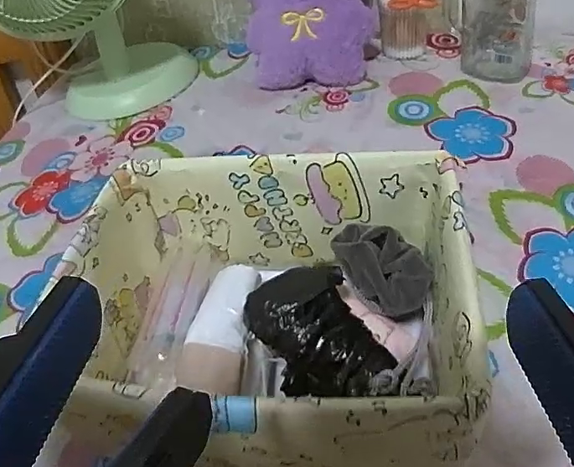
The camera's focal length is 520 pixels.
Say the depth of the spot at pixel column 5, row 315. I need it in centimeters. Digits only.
35.1
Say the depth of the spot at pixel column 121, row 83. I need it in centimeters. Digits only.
56.3
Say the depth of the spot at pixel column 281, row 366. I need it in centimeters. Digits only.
26.5
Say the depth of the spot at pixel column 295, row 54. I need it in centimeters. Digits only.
50.8
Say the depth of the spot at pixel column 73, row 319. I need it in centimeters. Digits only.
10.1
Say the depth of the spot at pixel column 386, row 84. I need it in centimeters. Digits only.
51.7
